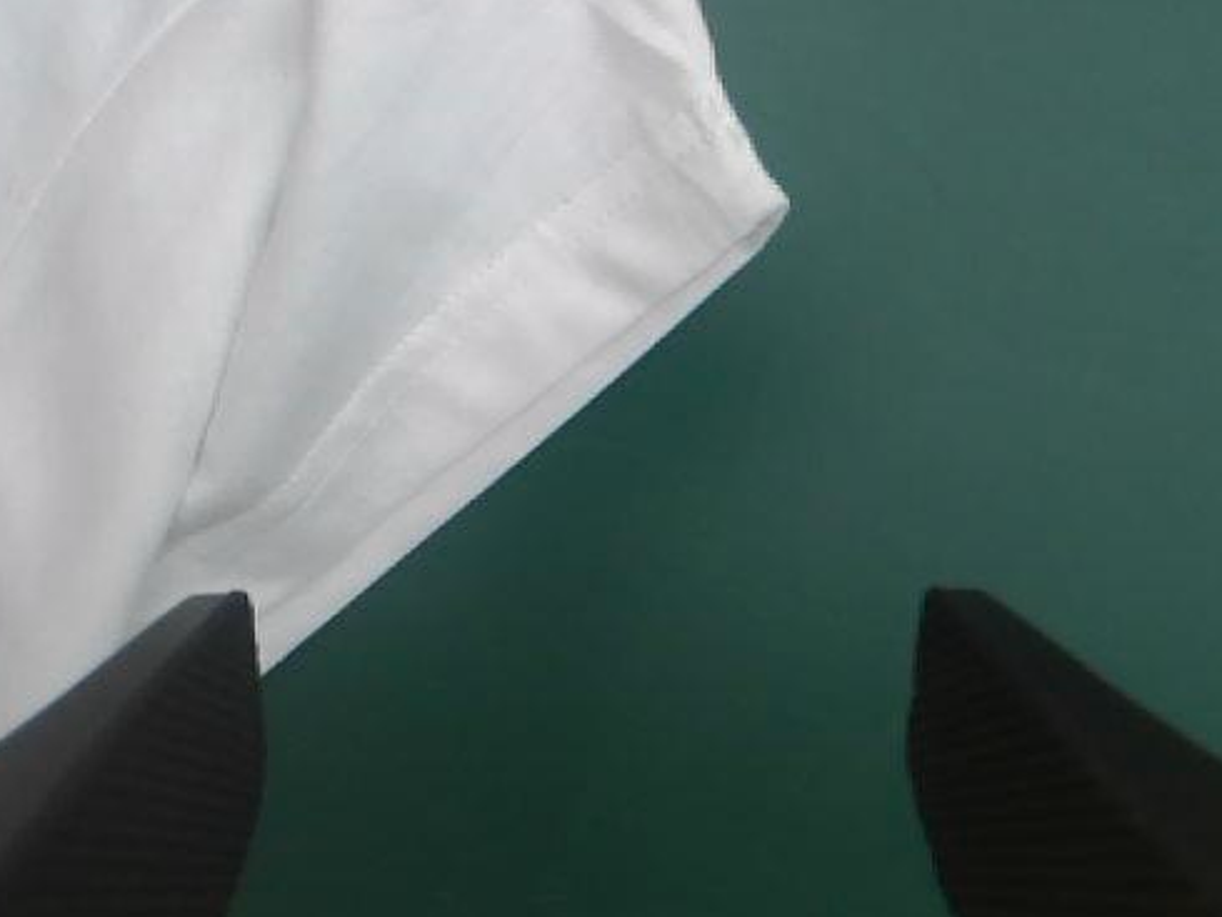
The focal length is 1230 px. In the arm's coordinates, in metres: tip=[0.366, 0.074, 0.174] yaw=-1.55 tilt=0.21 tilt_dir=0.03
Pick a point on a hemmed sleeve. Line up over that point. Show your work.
Hemmed sleeve: pixel (518, 288)
Going straight down, the gripper lands at: (573, 448)
Error right in the image ≈ -0.009 m
Error up in the image ≈ 0.029 m
Image right, in the arm's axes = (cos(yaw), sin(yaw)) = (cos(-1.55), sin(-1.55)) = (0.021, -1.000)
Image up, in the arm's axes = (-sin(yaw), cos(yaw)) = (1.000, 0.021)
Move = error right × image right + error up × image up = -0.009 × (0.021, -1.000) + 0.029 × (1.000, 0.021) = (0.029, 0.010) m
Goal = tip + move = (0.366, 0.074) + (0.029, 0.010) = (0.395, 0.084) m
Length of the move = √(0.029² + 0.010²) = 0.031 m
Already lined up (within 0.02 m)? 0.031 ≥ 0.02, so no
